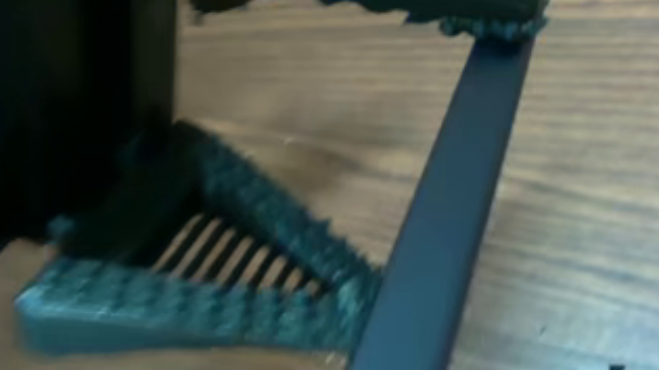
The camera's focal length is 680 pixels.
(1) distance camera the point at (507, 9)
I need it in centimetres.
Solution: around 9.1 centimetres
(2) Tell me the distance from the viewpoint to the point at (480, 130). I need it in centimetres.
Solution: around 8.2 centimetres
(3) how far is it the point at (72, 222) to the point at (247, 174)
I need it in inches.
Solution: around 1.7 inches
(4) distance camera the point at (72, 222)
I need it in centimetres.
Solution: around 15.3 centimetres
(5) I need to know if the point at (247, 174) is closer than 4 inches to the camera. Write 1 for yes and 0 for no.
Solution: 0
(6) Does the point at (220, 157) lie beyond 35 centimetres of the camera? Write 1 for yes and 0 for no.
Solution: 0
